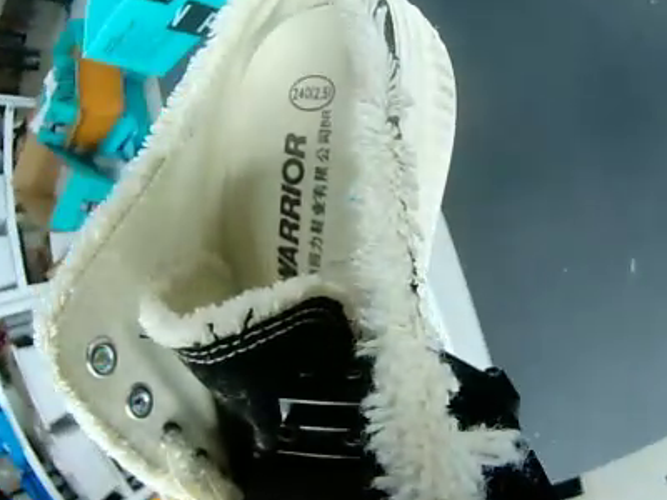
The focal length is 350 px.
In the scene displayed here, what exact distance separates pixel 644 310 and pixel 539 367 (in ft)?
0.426

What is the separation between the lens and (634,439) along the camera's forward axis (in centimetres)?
26.7

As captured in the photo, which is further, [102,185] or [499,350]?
[102,185]

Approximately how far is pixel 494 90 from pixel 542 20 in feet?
0.323

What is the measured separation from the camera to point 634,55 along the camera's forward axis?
21.4 cm

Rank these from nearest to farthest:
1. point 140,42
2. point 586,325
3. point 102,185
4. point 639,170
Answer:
point 639,170 → point 586,325 → point 140,42 → point 102,185

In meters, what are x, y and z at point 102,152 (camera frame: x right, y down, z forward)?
(-1.177, -0.434, 1.435)

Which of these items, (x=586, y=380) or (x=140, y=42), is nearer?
(x=586, y=380)

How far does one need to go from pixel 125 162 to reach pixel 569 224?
1.804 m

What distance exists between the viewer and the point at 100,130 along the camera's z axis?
1342mm

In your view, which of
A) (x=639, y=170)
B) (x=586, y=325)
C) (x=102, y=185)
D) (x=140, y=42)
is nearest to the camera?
(x=639, y=170)

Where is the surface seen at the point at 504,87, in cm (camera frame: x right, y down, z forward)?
(16.0, -15.6, 28.3)

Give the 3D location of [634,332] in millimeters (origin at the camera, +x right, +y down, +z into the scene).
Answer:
(304, 98, 261)

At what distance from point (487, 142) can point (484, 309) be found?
16.6cm

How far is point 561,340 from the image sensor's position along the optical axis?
0.976 feet

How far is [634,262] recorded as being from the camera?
0.832 ft

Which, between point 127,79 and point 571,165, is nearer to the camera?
point 571,165

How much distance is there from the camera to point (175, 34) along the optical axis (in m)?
0.390

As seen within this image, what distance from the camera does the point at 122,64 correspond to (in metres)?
0.390

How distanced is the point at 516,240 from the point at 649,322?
183 millimetres

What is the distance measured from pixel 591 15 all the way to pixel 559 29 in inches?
1.74

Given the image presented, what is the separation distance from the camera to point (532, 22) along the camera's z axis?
0.256m

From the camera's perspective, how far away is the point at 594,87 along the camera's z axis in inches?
9.57
